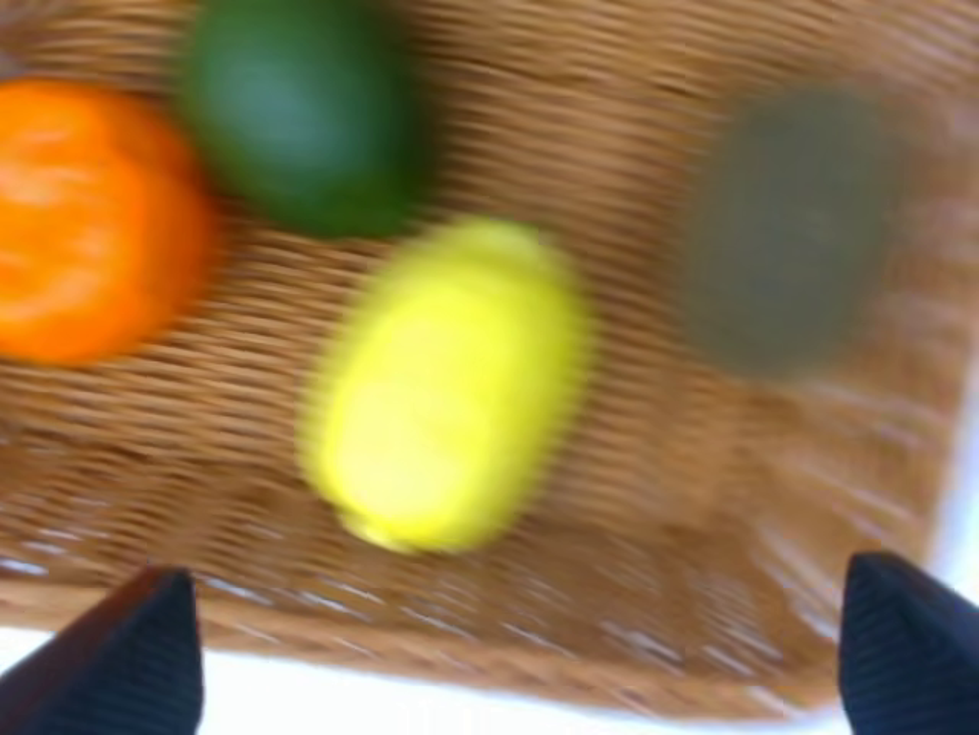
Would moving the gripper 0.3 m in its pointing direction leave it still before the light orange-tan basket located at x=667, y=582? no
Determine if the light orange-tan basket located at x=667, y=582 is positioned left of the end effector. no
